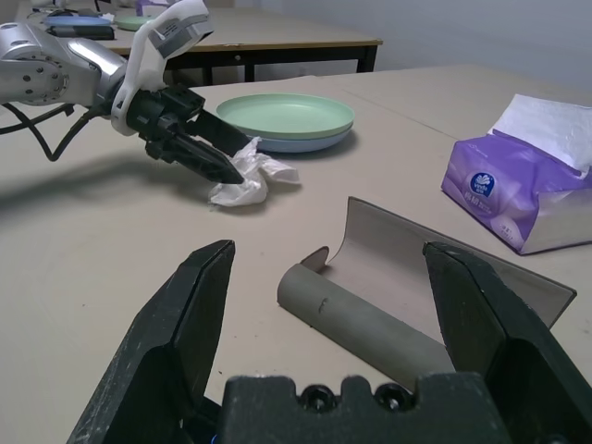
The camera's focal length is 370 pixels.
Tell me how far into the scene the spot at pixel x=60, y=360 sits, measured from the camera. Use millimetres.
200 millimetres
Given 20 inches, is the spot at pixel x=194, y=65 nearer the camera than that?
No
